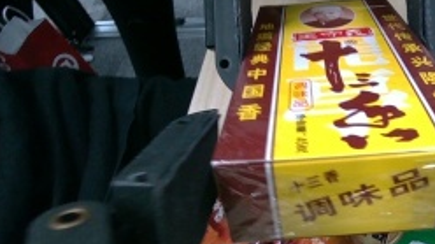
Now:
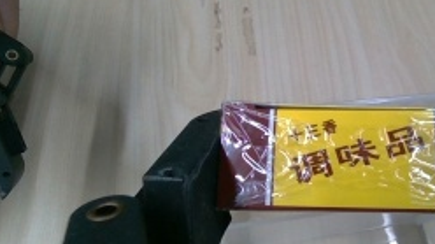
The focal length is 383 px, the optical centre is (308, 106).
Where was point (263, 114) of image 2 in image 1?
moved
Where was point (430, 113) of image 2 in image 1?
moved
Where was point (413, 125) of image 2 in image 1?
moved
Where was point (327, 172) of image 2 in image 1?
moved
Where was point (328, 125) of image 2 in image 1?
moved
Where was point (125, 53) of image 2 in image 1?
out of view
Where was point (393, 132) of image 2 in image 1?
moved
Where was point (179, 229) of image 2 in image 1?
on the gripper
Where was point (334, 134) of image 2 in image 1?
moved
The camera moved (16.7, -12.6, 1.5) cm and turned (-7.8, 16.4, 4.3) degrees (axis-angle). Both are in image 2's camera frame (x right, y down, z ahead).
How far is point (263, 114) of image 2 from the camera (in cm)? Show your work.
Match in image 1: it moved, so can't triangulate
Depth by eye ≈ 7.6 cm
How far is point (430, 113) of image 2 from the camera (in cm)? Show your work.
Match in image 1: it moved, so can't triangulate
Depth by eye ≈ 7.7 cm
